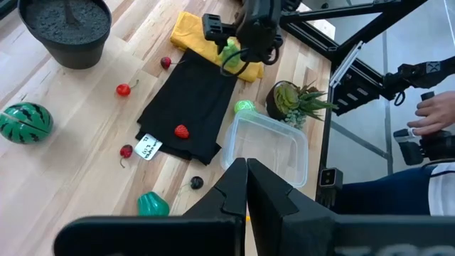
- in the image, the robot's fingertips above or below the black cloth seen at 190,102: below
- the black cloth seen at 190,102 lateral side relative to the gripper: left
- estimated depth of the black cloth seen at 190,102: 50 centimetres
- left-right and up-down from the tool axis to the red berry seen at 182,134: left by 10 centimetres, then down by 11 centimetres
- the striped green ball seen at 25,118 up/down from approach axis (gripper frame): down by 4 centimetres
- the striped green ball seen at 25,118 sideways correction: left by 30 centimetres
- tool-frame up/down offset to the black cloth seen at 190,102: down by 6 centimetres
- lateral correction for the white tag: left by 16 centimetres
